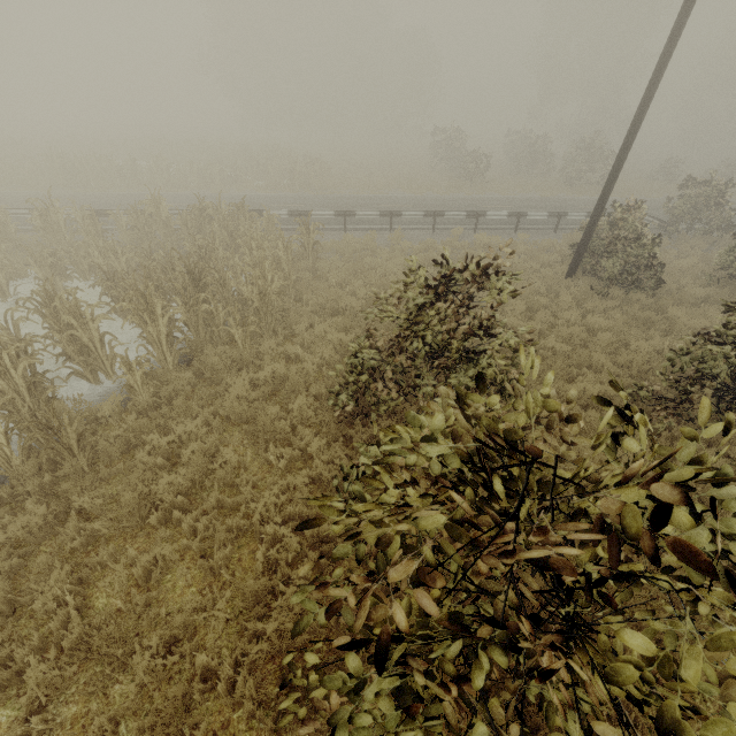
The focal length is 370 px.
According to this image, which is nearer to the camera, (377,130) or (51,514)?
(51,514)

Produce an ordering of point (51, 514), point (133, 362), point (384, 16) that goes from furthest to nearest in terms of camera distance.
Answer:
point (384, 16)
point (133, 362)
point (51, 514)

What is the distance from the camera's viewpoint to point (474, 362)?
5.15 m

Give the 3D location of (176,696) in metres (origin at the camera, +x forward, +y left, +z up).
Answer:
(3.63, 1.89, -3.24)

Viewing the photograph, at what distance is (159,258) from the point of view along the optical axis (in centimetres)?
1077

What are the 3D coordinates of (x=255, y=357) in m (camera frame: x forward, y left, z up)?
(8.25, 2.51, 0.24)

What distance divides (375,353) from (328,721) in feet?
13.9

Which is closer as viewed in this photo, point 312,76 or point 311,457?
point 311,457

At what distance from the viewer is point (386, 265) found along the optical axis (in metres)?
13.3

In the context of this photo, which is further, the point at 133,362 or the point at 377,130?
the point at 377,130

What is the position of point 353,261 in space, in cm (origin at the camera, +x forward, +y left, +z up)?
(1301, 51, 376)

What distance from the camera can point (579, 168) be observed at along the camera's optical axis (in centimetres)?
2641

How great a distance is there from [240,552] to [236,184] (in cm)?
2653

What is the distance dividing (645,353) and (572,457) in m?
7.87

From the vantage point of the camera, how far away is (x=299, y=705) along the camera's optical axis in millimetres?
3535

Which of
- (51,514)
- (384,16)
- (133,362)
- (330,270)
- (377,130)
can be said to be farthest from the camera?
(377,130)

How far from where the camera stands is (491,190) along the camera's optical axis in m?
25.9

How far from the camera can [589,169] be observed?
89.0 feet

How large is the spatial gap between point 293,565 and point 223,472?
1751 millimetres

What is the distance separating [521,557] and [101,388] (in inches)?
351

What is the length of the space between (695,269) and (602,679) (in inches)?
639

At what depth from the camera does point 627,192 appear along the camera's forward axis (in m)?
27.1
